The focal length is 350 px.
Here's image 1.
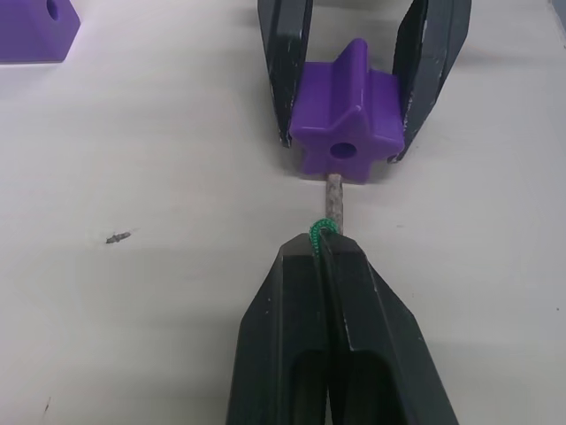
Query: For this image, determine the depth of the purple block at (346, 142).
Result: approx. 9.5 cm
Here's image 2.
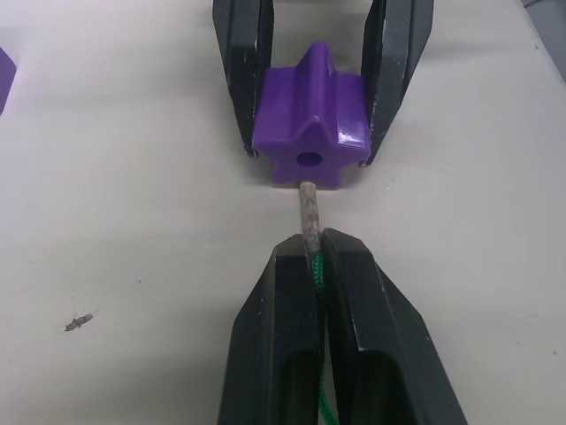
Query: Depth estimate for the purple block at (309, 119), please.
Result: approx. 8.4 cm
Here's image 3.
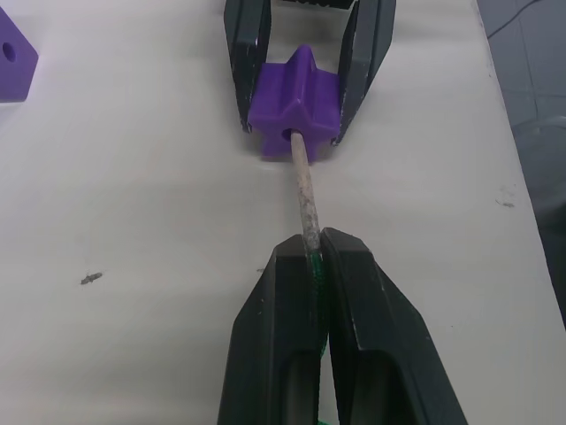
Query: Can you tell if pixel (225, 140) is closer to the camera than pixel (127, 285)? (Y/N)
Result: N
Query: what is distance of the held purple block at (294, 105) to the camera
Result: approx. 11.1 cm
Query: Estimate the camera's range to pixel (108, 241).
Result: approx. 12.4 cm
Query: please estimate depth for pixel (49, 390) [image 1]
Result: approx. 8.6 cm
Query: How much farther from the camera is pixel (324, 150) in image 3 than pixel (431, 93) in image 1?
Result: 4.4 cm
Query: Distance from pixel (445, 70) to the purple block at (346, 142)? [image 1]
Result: approx. 3.3 cm
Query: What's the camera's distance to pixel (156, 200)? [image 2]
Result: approx. 11.1 cm
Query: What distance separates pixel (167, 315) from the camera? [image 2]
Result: approx. 9.4 cm
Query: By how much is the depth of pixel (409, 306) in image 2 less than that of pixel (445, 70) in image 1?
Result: 2.7 cm
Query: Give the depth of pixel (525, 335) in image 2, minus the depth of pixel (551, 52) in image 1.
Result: -5.3 cm
